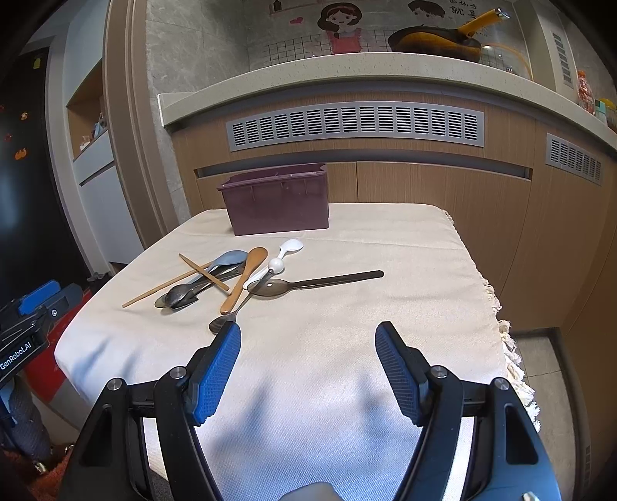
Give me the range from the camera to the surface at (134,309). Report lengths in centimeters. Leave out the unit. 27.8
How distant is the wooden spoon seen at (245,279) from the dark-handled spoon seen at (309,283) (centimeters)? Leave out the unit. 8.8
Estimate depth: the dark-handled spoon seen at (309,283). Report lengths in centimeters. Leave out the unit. 28.6
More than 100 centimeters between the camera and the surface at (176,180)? no
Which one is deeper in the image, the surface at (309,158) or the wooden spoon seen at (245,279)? surface at (309,158)
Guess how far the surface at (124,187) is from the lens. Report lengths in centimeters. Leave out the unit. 52.9
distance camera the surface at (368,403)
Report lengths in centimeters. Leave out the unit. 15.4
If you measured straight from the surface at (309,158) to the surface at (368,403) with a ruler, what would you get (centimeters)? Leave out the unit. 48.7
